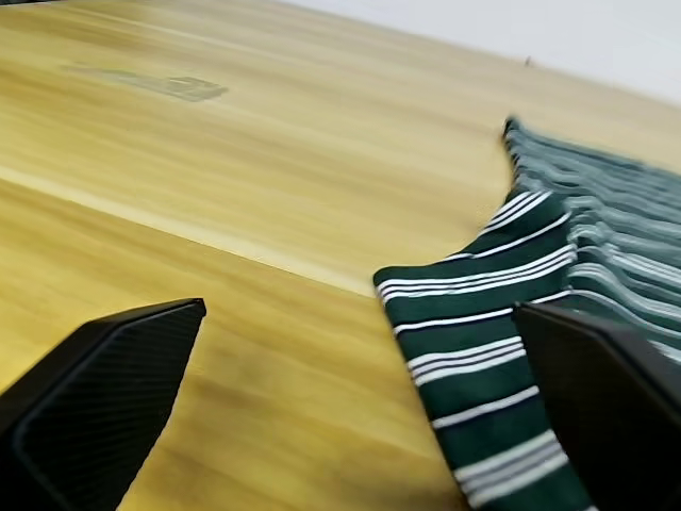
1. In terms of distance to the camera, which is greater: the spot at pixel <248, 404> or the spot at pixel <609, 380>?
the spot at pixel <248, 404>
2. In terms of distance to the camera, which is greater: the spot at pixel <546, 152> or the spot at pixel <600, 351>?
the spot at pixel <546, 152>
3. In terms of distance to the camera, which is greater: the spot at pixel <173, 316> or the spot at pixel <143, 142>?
the spot at pixel <143, 142>
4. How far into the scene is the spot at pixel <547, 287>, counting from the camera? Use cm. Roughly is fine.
16 cm
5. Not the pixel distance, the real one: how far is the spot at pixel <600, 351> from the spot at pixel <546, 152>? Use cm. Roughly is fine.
31 cm
